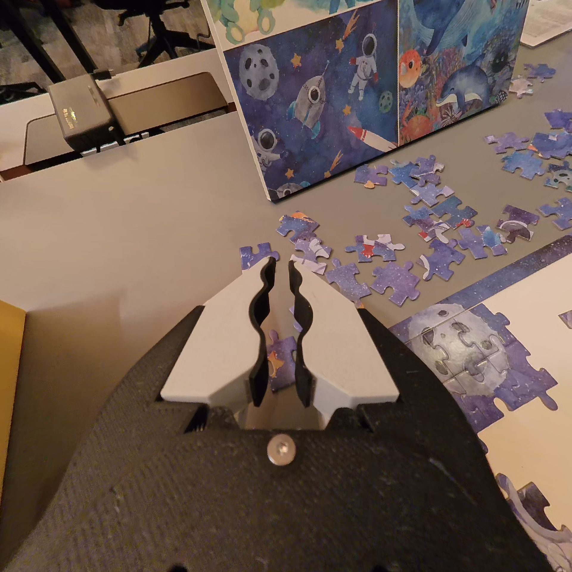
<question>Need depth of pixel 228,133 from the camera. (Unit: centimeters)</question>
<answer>28.8 cm</answer>
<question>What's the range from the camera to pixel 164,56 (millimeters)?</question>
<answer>1848 mm</answer>
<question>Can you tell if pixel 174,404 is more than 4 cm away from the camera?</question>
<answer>Yes</answer>
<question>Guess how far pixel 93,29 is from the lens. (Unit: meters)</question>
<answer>2.099 m</answer>
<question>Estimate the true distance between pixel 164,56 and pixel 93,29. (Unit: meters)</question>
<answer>0.919 m</answer>
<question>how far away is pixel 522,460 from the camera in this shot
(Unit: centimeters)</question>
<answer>14.0 cm</answer>
